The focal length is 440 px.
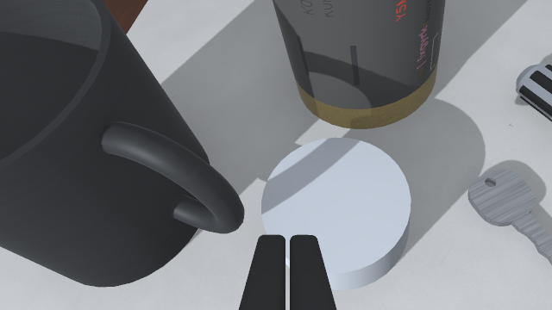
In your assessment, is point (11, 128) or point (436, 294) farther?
point (11, 128)

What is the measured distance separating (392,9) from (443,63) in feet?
0.25

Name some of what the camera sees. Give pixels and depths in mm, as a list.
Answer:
- key (509,206): 161 mm
- cap (341,207): 156 mm
- mug (72,162): 124 mm

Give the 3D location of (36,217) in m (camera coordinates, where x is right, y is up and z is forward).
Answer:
(-0.071, -0.019, 0.130)

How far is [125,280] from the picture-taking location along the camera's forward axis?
0.592ft

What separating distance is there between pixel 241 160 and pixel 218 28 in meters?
0.09

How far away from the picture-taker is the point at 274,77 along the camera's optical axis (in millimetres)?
226

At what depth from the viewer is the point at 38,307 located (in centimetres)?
18.7

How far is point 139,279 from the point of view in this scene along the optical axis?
184 mm

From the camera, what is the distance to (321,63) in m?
0.17

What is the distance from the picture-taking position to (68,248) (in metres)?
0.15

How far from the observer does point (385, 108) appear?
18.5 cm

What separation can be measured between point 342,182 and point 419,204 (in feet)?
0.12

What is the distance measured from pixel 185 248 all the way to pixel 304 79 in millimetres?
88

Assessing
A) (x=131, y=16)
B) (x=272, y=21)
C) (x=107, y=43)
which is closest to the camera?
(x=107, y=43)

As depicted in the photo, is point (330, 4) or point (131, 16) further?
point (131, 16)

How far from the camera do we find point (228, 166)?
203 mm

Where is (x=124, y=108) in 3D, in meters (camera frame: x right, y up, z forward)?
(-0.046, 0.014, 0.135)
